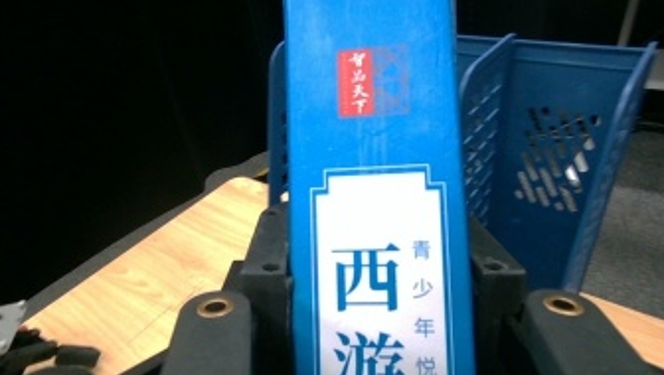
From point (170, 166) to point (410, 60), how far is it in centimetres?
158.5

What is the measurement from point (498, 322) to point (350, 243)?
31 mm

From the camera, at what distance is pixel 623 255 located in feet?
4.348

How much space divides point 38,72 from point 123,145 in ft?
1.047

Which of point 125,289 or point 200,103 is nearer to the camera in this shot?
point 125,289

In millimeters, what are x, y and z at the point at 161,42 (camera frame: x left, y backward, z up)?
(548, -1381, 466)

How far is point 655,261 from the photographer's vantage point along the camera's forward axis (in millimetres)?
1290

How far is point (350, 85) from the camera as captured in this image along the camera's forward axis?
79mm

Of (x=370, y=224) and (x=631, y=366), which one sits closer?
(x=631, y=366)

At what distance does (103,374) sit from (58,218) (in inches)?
39.89

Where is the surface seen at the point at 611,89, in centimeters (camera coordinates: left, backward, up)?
(-18.4, -28.6, 6.4)

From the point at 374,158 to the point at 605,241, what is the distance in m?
1.578

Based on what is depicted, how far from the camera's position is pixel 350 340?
0.076 m

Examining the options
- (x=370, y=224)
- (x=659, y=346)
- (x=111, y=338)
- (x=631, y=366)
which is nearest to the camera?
(x=631, y=366)

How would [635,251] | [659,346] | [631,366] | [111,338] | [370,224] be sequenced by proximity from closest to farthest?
1. [631,366]
2. [370,224]
3. [659,346]
4. [111,338]
5. [635,251]

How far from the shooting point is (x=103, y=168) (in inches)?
53.01

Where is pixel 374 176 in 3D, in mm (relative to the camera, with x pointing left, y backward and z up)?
(-8, -78, 2)

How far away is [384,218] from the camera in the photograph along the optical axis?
77 millimetres

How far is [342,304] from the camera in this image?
77 mm

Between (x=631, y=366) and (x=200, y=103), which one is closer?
(x=631, y=366)

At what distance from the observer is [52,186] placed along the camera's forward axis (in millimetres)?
1233

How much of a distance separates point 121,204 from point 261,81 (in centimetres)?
69.2

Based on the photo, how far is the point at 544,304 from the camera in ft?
0.233
